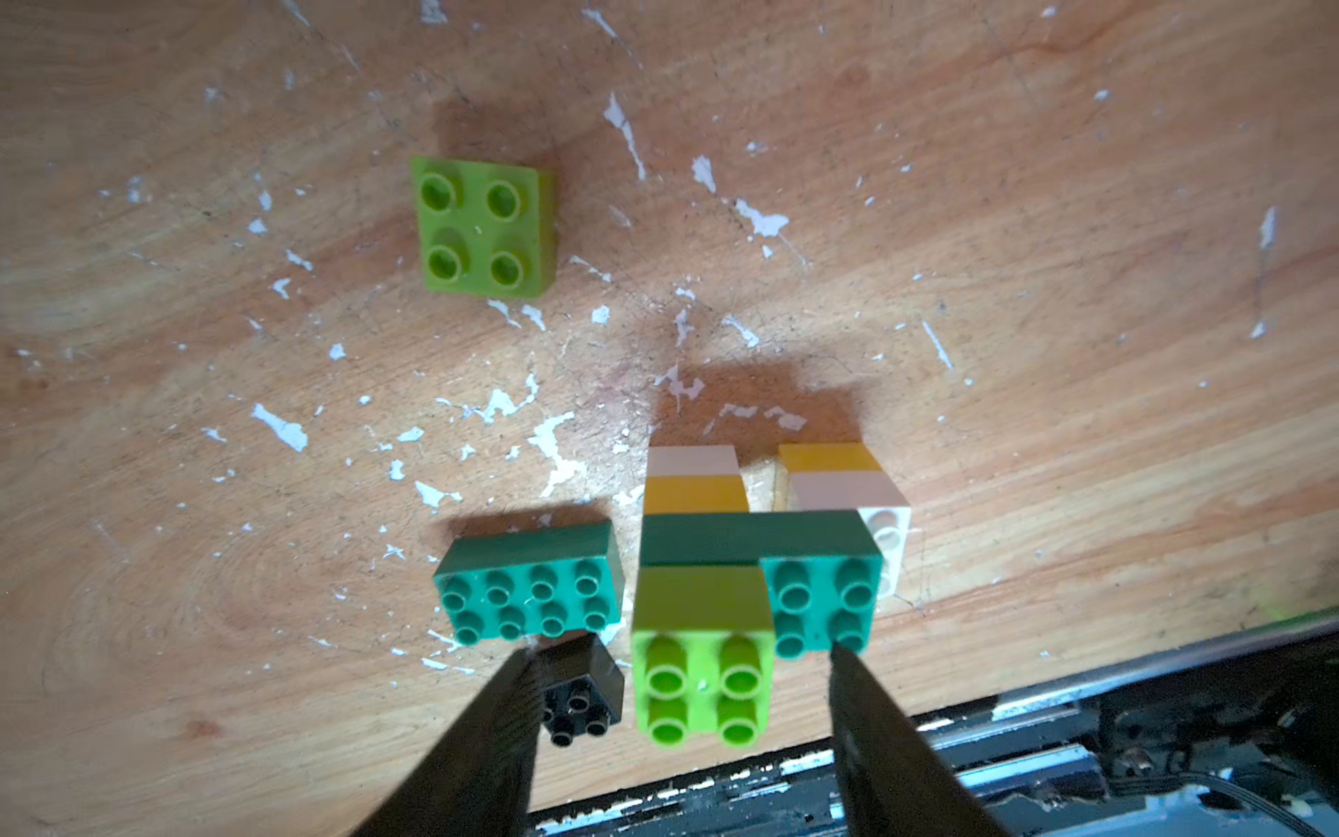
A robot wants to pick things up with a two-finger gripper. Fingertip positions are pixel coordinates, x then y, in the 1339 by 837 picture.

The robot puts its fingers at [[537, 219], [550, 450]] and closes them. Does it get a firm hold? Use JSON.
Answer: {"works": false, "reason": "finger_hits_object"}

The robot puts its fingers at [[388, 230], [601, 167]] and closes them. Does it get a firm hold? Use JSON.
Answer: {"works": true}

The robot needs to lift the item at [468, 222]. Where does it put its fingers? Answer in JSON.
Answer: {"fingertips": [[401, 223], [593, 233]]}

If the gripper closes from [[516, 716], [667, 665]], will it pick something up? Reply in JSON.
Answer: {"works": true}

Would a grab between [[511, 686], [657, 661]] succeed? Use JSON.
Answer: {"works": true}

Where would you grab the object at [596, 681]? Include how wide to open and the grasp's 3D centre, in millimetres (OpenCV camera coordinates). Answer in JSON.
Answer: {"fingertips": [[543, 712], [629, 647]], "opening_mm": 57, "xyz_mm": [-41, 115, 210]}

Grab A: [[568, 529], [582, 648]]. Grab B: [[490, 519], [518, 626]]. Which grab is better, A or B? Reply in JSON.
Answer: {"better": "B", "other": "blocked"}

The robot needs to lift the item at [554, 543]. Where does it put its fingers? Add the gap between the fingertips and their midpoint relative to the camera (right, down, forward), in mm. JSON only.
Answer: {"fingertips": [[518, 649], [520, 481]], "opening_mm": 80, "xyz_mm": [-63, 62, 186]}

